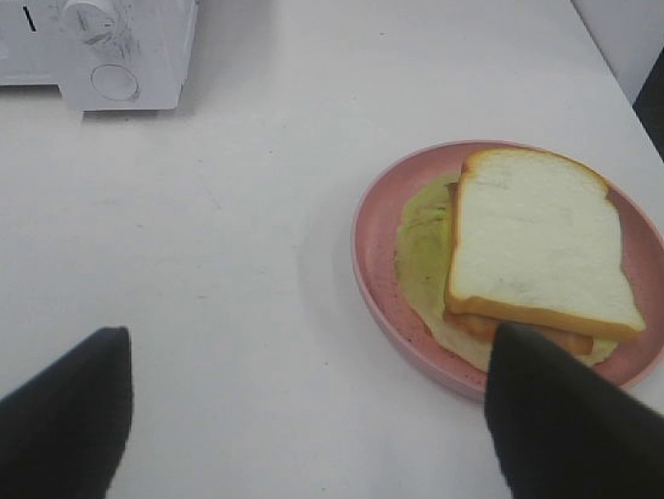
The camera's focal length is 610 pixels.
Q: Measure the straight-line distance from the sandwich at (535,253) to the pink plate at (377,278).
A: 10 centimeters
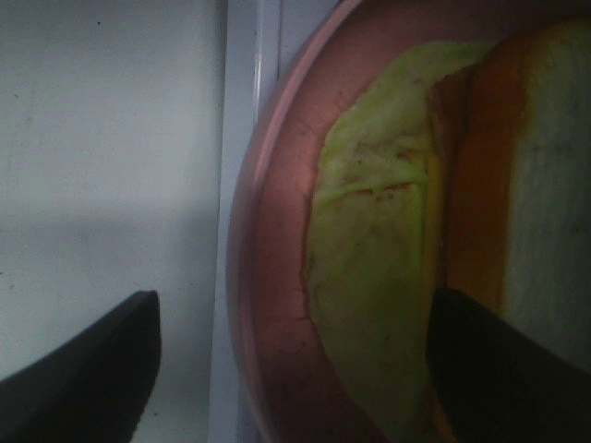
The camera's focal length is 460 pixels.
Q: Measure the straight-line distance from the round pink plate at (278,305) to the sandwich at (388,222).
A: 5 centimeters
